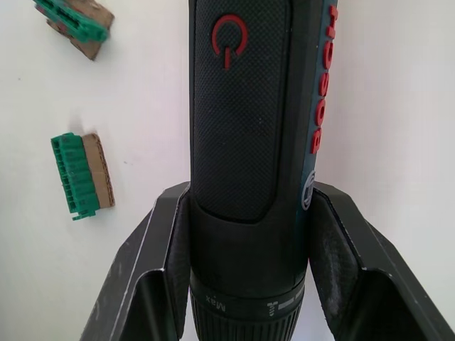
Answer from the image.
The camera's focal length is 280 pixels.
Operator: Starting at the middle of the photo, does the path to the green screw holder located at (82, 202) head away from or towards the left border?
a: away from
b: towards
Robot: b
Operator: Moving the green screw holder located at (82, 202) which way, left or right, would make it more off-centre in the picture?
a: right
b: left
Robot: b
